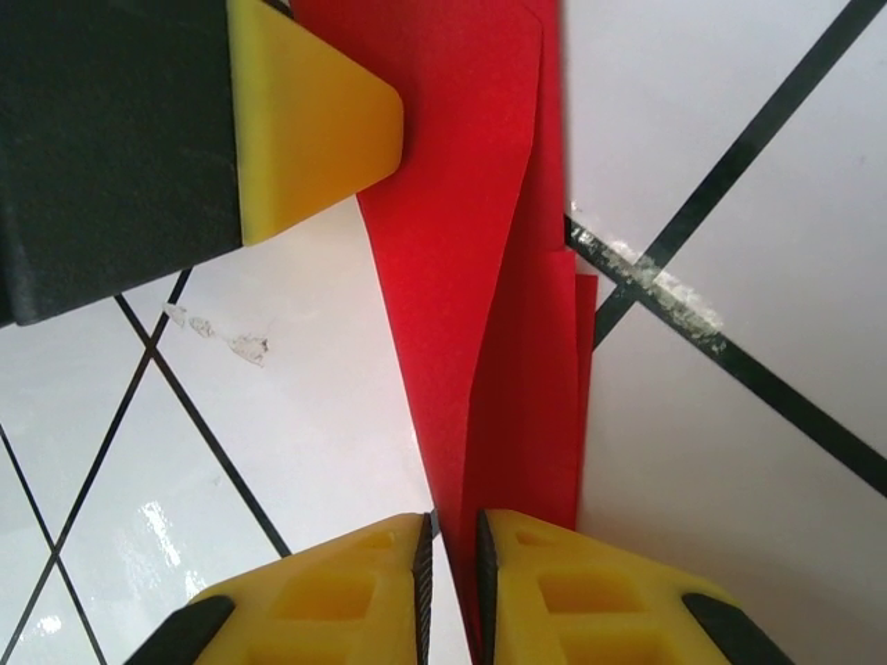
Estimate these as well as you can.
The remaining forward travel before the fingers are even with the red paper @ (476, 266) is 0.027 meters.
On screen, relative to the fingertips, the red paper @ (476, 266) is higher.
